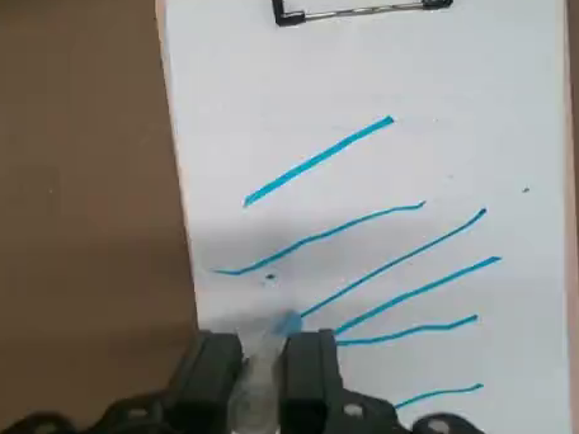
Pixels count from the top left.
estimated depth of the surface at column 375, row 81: 27 cm
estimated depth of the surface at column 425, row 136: 27 cm
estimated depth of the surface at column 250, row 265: 28 cm
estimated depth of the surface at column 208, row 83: 27 cm
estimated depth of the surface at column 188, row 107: 27 cm
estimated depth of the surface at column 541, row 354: 29 cm
